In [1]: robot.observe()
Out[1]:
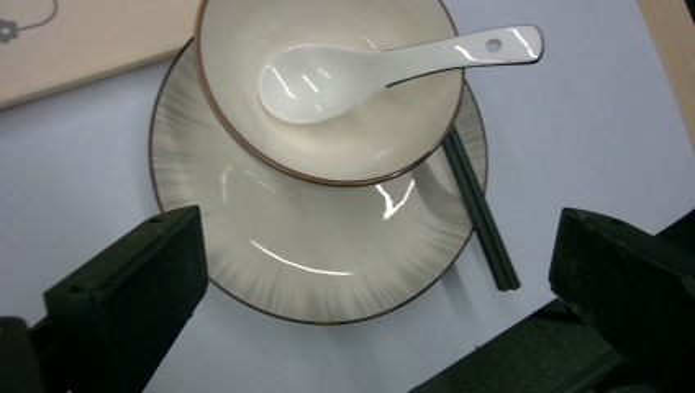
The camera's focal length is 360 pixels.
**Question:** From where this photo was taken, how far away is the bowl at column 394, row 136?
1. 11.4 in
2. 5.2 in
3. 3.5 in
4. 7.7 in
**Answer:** 4

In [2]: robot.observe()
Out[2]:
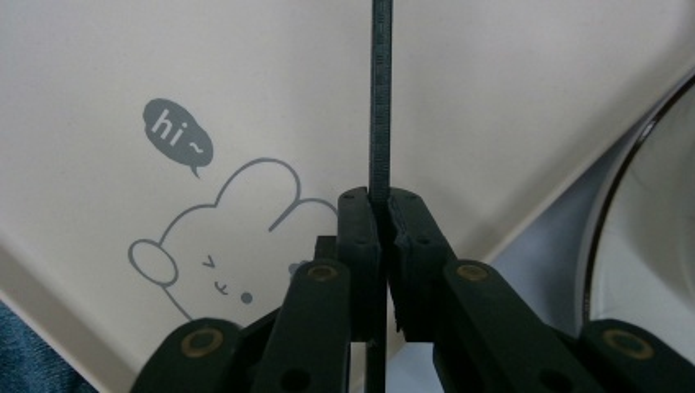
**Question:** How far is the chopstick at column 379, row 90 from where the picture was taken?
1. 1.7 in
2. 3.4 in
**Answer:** 2

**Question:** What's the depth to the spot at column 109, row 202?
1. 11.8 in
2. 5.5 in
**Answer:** 2

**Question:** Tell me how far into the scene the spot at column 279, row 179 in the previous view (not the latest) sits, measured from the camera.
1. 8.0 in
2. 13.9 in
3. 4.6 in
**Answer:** 1

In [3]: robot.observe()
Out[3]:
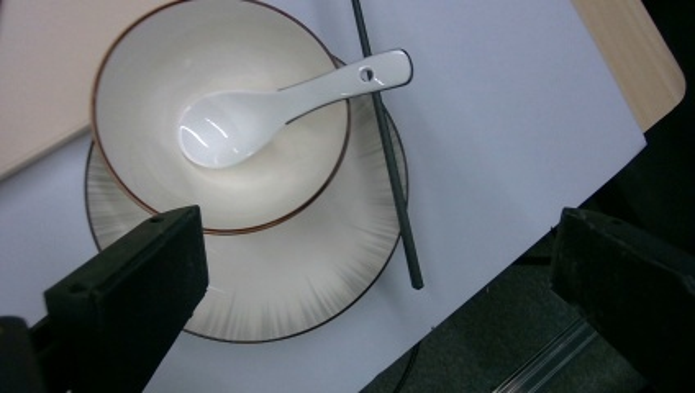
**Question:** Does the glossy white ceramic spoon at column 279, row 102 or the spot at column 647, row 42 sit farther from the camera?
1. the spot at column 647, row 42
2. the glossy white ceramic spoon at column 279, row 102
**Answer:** 1

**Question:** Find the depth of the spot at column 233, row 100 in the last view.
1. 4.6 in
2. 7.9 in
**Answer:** 2

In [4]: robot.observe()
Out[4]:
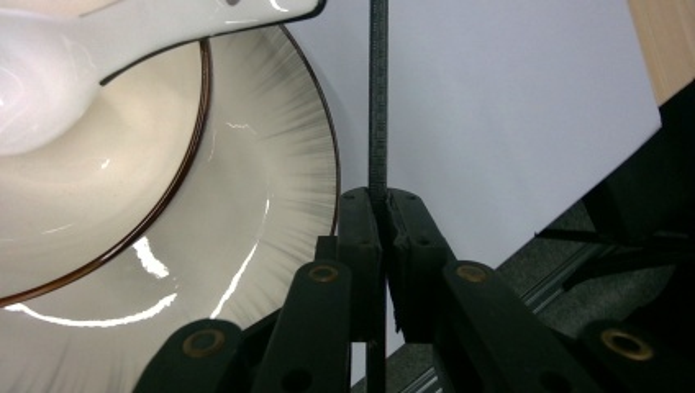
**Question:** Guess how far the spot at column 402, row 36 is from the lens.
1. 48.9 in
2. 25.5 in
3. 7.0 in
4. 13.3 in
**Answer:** 3

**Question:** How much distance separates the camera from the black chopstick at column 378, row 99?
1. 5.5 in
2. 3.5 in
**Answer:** 2

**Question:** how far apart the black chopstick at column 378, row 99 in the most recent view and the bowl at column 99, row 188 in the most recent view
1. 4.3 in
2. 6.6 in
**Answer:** 1

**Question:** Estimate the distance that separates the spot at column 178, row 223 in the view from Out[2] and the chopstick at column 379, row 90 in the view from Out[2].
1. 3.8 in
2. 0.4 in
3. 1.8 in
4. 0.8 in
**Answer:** 1

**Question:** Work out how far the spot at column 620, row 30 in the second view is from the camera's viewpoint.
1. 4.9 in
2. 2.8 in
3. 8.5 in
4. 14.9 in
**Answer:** 1

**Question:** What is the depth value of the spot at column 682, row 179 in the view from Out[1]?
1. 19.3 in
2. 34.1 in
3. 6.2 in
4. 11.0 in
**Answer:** 4

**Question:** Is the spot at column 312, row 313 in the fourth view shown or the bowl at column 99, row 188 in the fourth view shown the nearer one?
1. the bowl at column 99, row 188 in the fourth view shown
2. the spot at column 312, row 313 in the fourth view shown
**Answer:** 2

